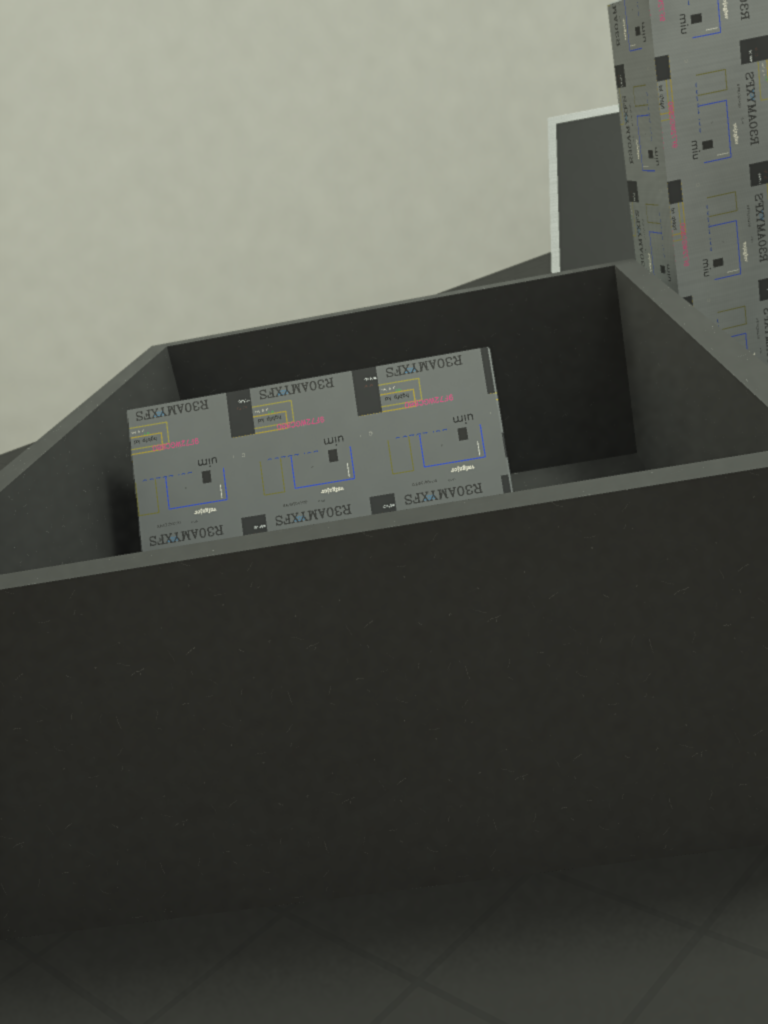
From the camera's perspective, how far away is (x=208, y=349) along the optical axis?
0.694 m

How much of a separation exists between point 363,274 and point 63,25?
3.830 feet

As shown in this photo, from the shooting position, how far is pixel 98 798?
34.9 cm

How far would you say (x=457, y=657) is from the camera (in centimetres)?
32.6

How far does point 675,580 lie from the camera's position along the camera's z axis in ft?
1.033

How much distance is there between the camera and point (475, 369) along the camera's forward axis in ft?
1.714

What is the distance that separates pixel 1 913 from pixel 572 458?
448 millimetres

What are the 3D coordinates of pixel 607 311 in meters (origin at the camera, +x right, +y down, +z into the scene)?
(0.133, -0.120, 0.674)

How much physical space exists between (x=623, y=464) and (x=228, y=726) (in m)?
0.410

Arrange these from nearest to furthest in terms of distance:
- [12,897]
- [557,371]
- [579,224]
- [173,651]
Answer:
[173,651] → [12,897] → [557,371] → [579,224]

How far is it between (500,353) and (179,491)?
0.796 feet

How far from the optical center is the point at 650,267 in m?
0.697

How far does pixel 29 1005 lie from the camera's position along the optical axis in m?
0.337

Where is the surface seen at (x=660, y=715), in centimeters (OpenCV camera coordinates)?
(8.1, 5.9, 32.9)

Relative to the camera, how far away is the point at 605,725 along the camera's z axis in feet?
1.087

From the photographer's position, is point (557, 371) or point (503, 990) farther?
point (557, 371)

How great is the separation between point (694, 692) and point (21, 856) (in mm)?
214

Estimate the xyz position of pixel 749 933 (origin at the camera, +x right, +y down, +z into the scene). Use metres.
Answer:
(0.100, 0.115, 0.310)

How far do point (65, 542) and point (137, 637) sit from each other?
0.174 meters

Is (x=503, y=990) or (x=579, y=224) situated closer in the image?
(x=503, y=990)

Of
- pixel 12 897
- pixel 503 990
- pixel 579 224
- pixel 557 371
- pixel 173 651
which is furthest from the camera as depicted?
pixel 579 224

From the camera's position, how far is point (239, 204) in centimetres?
321.5

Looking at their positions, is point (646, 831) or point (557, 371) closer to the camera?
point (646, 831)
